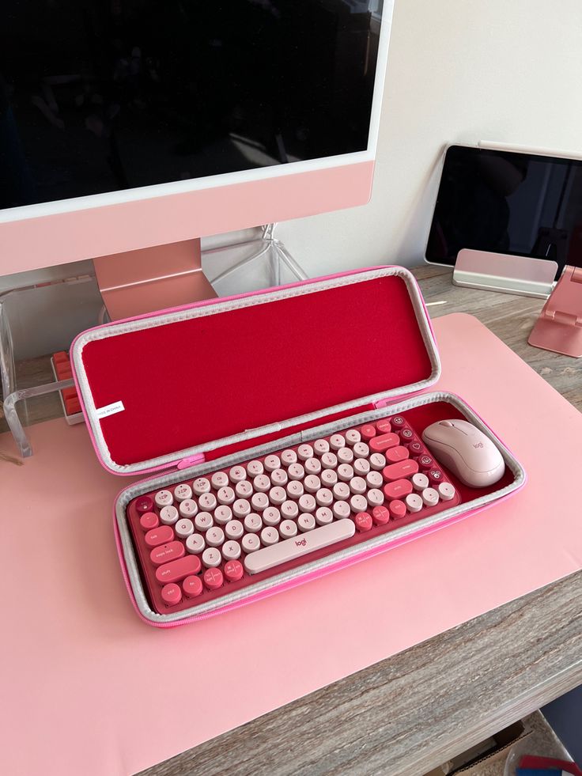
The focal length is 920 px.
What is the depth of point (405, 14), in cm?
106.5
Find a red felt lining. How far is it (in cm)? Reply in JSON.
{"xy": [252, 365], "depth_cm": 95.9}
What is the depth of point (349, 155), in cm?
91.7
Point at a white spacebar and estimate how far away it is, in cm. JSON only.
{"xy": [299, 546], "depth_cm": 85.5}
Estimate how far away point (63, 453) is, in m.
0.978
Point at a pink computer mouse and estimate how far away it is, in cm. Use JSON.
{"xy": [465, 452], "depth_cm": 93.0}
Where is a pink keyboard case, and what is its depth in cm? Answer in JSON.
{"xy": [264, 399], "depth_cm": 95.8}
